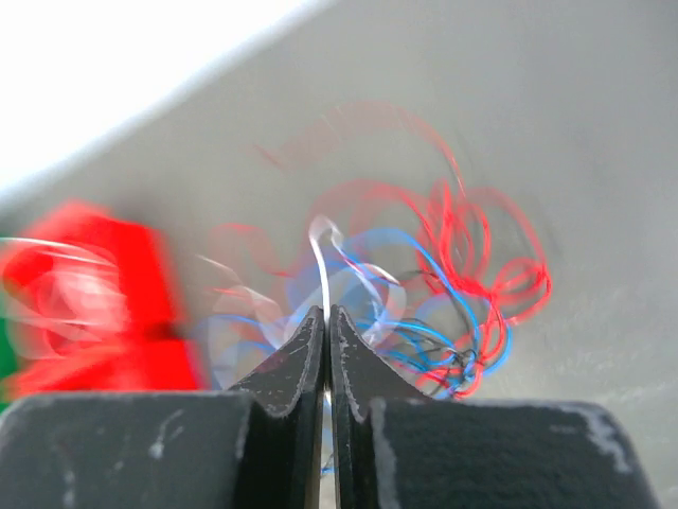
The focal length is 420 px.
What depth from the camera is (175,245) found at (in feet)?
1.28

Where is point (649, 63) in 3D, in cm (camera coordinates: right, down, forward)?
(20.4, -12.8, 26.9)

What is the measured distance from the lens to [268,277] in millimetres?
356

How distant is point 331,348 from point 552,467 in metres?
0.08

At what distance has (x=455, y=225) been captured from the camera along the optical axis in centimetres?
30.6

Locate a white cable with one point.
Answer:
(324,280)

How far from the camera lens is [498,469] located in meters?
0.03

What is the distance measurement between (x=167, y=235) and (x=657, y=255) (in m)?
0.39

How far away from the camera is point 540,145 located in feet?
0.95

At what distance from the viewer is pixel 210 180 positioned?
37.8cm

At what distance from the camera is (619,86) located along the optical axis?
27.4cm

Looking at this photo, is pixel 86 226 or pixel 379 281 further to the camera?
pixel 86 226

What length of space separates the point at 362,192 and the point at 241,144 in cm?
12.3

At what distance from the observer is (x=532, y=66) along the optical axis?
0.29 metres

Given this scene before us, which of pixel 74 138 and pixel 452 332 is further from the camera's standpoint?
pixel 74 138

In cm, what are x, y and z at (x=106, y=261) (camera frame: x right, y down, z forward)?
(-20.1, 0.3, 35.7)

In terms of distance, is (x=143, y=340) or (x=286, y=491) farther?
(x=143, y=340)

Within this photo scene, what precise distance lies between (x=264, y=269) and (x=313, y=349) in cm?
26.3
